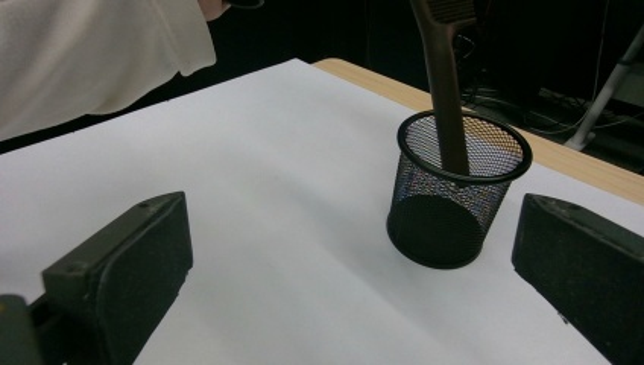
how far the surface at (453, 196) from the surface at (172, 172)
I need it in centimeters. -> As the crow flies, the surface at (453, 196) to the surface at (172, 172) is 29.0 cm.
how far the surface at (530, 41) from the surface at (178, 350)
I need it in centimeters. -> As the crow flies, the surface at (530, 41) to the surface at (178, 350) is 176.6 cm.
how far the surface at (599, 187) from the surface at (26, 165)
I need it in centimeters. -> As the crow flies, the surface at (599, 187) to the surface at (26, 165) is 64.5 cm.
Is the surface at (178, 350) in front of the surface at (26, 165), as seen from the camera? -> Yes.
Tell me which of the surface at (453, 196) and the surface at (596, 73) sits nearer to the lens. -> Checking the surface at (453, 196) against the surface at (596, 73), the one with less depth is the surface at (453, 196).
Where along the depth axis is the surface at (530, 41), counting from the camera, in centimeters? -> As far as I can tell, the surface at (530, 41) is 145.5 cm from the camera.
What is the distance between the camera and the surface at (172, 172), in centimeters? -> The camera depth at the surface at (172, 172) is 36.2 cm.
